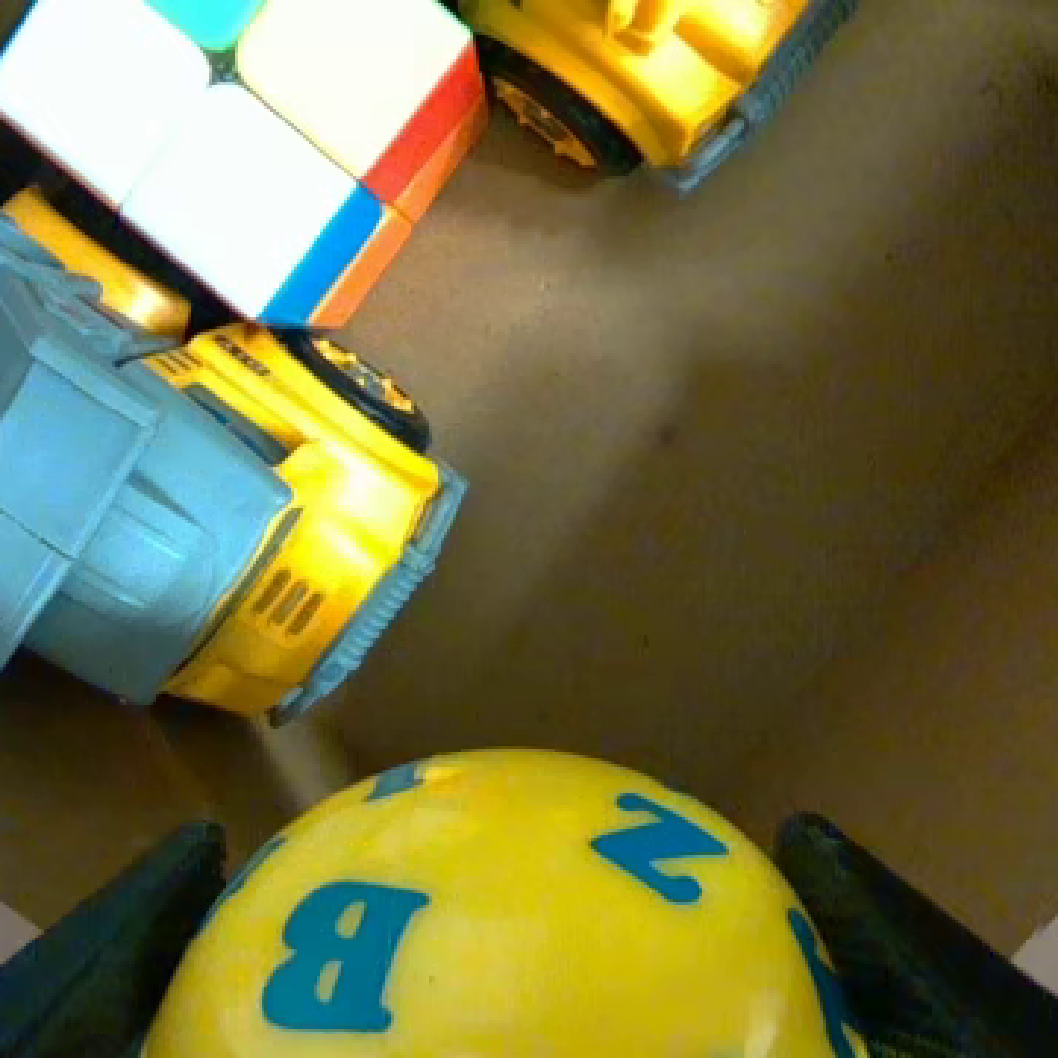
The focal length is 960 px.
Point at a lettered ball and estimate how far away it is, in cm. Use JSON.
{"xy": [512, 906], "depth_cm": 6.9}
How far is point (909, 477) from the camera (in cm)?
18.4
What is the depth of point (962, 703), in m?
0.148
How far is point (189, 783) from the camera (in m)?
0.148
